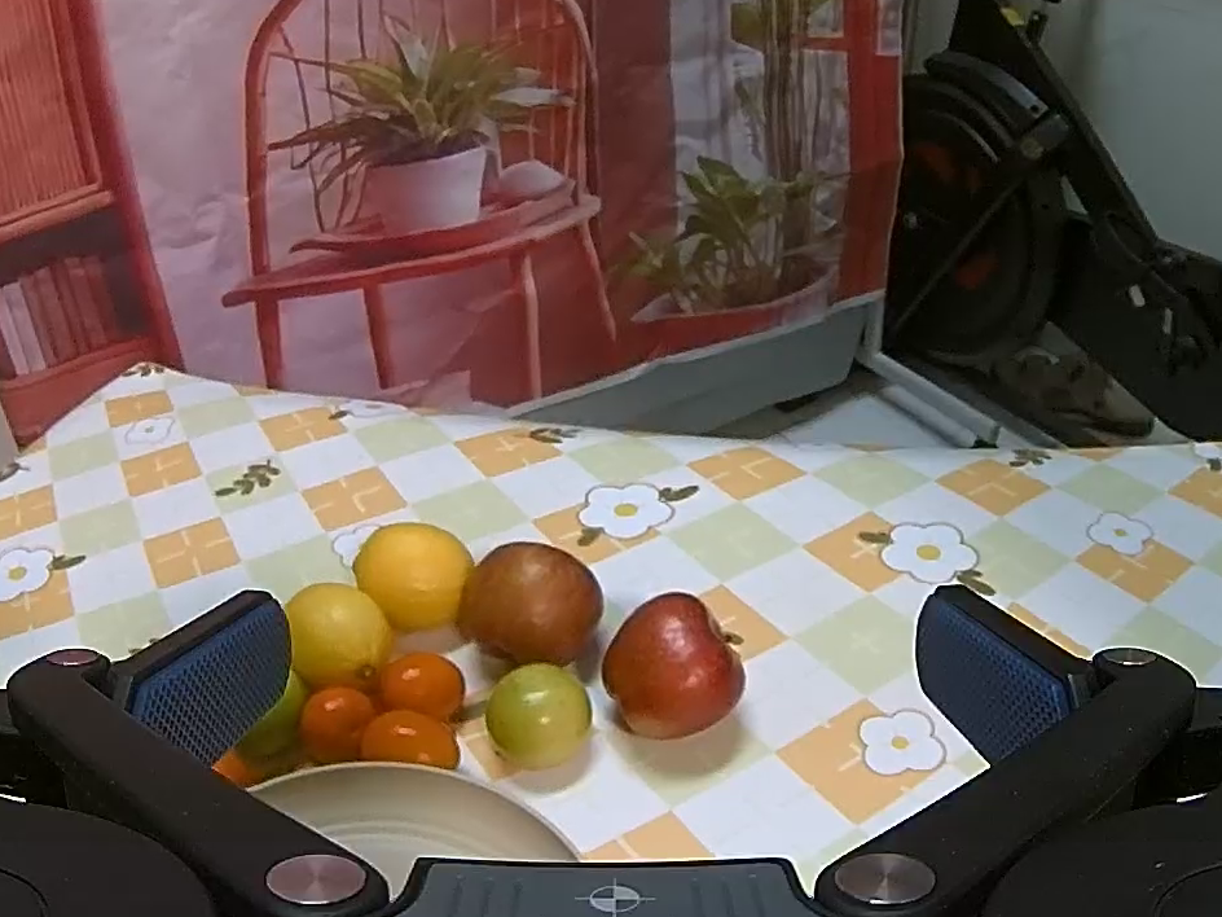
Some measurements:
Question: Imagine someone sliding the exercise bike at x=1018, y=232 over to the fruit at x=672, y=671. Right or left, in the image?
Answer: Left.

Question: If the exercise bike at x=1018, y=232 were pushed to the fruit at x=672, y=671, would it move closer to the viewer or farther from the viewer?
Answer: Closer.

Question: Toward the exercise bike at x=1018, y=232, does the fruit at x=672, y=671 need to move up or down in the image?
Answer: Up.

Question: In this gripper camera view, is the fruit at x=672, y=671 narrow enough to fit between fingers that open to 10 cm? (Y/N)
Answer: Y.

